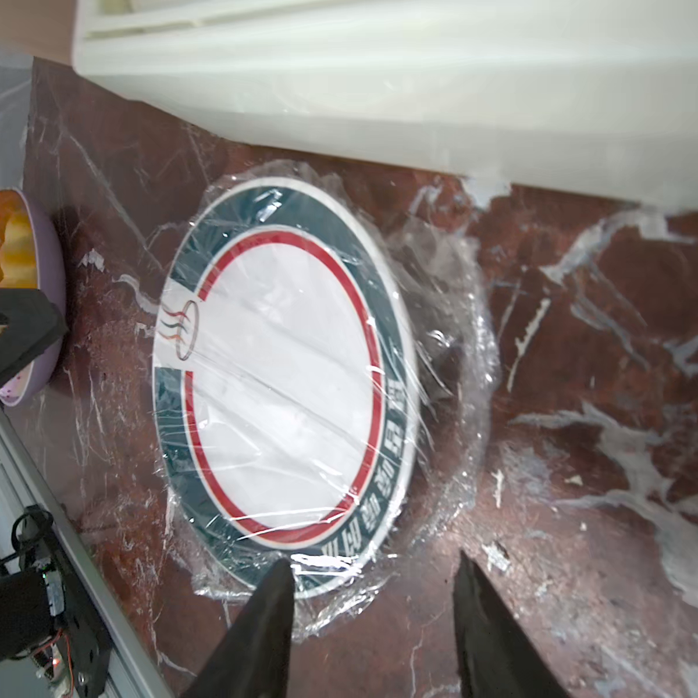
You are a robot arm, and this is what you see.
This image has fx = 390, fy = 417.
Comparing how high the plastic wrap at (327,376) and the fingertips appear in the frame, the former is higher.
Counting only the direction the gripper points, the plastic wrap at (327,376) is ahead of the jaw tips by 4 in.
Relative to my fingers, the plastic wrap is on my left.
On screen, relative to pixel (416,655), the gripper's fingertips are higher.
